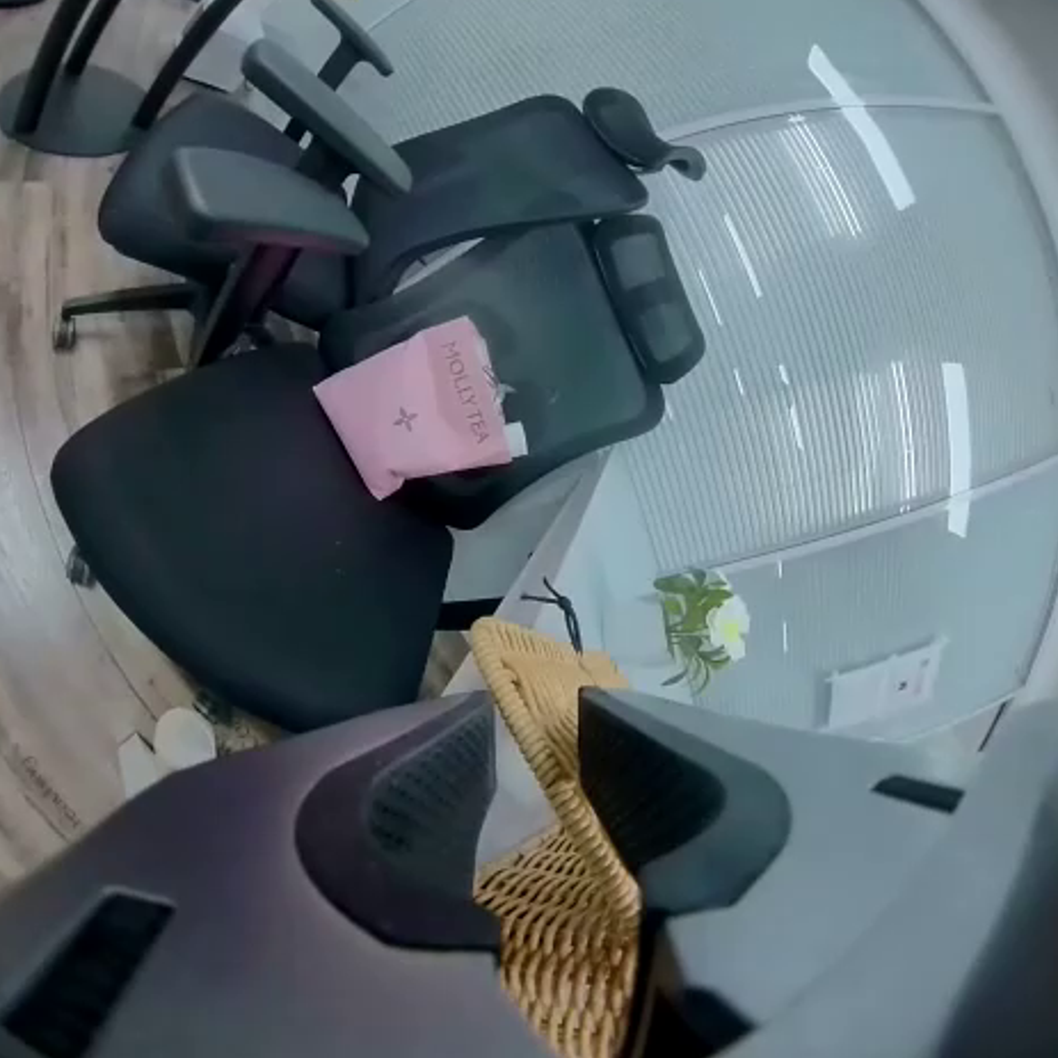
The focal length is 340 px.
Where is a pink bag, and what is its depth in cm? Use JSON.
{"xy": [412, 412], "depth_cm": 46.9}
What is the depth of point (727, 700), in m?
1.062
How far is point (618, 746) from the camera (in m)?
0.078
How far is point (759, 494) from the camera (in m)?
0.793
